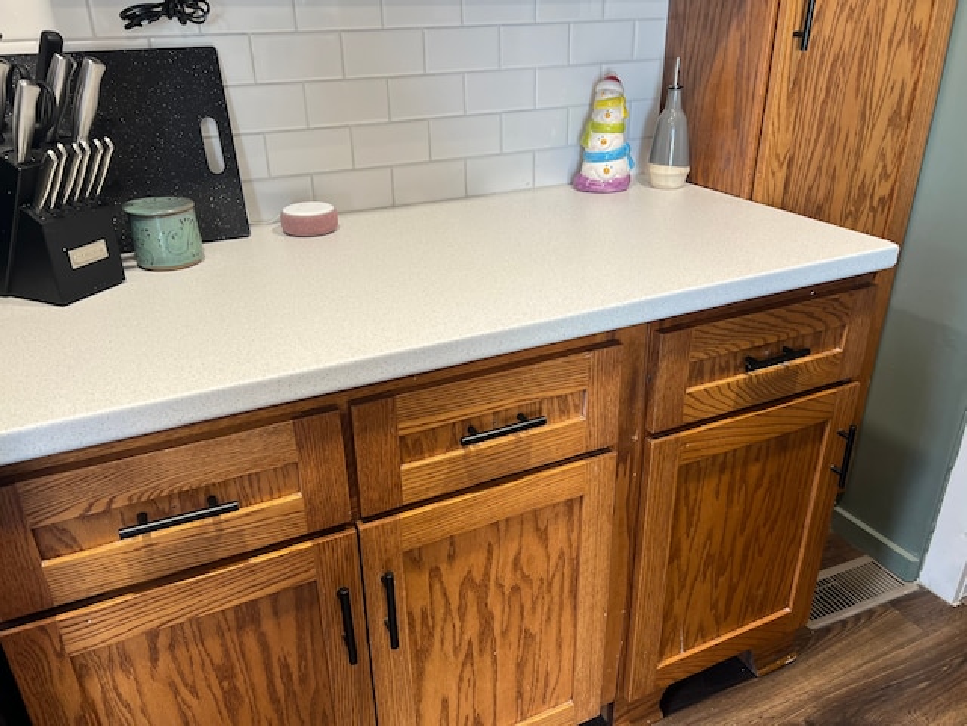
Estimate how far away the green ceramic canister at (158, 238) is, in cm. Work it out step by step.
Edge pixels: (131, 234), (201, 234)
True size ≈ 10.8 cm
Size in the image = 201 - 131 = 70 px
Focal length ≈ 790 px
Distance = focal length × true size / size in the image = 790 × 10.8 / 70 = 121.9 cm
